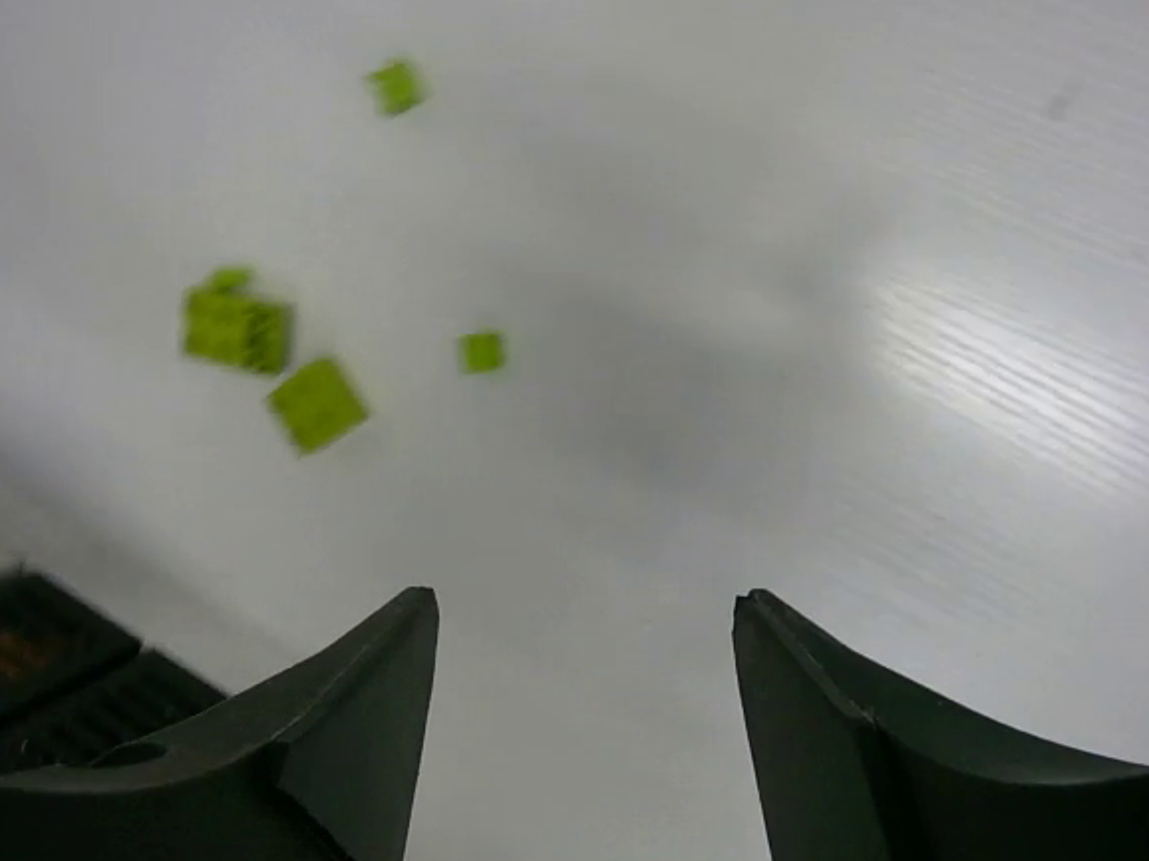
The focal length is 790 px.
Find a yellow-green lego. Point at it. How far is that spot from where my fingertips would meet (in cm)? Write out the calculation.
Where the fingertips would meet: pixel (584, 600), depth: about 14.9 cm
Yellow-green lego: pixel (317, 406), depth: about 34.8 cm
Ahead = object depth - fingertip depth = 34.8 - 14.9 = 19.9 cm
Right of the fingertips: about -12.3 cm
Down from the fingertips: about -5.7 cm
Distance = sqrt(ahead^2 + right^2 + down^2) = sqrt(19.9^2 + (-12.3)^2 + (-5.7)^2) = 24.1 cm
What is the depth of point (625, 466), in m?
0.335
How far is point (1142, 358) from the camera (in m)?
0.276
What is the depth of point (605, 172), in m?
0.308
